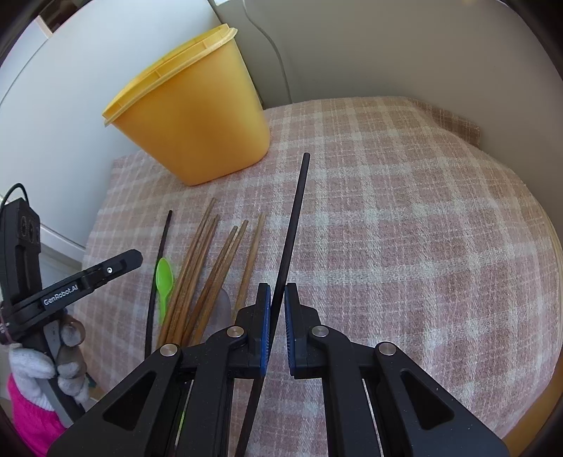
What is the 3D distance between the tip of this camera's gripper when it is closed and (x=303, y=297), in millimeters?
20

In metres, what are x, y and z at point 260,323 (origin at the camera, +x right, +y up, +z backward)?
(-0.006, -0.034, -0.076)

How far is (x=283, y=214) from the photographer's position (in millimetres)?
171

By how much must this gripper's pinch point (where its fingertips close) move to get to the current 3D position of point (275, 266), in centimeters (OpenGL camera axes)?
(-0.3, 1.2, -2.6)

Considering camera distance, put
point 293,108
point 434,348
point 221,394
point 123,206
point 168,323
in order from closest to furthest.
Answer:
point 221,394 → point 434,348 → point 168,323 → point 293,108 → point 123,206

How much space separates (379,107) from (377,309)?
8.16 inches

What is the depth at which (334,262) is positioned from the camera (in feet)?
0.467

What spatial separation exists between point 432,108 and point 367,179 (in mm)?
167

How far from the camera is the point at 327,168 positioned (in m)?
0.177

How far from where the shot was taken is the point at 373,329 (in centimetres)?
11.5

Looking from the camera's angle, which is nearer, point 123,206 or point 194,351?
point 194,351

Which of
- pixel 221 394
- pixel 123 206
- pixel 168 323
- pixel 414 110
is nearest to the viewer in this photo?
pixel 221 394

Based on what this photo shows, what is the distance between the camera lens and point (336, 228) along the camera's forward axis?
0.152 meters

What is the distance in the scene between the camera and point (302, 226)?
6.36 inches

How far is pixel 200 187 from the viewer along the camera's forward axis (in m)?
0.217

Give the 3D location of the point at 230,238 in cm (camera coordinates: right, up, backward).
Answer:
(-4.0, -0.4, -17.8)

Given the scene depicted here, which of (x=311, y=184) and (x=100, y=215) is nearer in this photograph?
(x=311, y=184)

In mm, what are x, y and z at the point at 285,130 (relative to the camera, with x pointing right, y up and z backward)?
(8, 111, -216)

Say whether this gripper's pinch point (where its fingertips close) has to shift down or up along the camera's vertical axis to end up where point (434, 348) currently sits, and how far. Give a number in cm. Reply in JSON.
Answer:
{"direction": "down", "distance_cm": 3.6}

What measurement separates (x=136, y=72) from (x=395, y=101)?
17.62 inches

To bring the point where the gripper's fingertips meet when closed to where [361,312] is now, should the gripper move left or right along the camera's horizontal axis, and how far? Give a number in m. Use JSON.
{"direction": "right", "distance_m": 0.051}

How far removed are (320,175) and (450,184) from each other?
0.114 metres

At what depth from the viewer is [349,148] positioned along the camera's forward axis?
180mm

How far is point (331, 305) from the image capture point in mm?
131

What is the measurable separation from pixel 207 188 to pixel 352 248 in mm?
154

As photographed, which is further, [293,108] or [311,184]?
[293,108]

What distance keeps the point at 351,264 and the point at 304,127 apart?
15.3cm
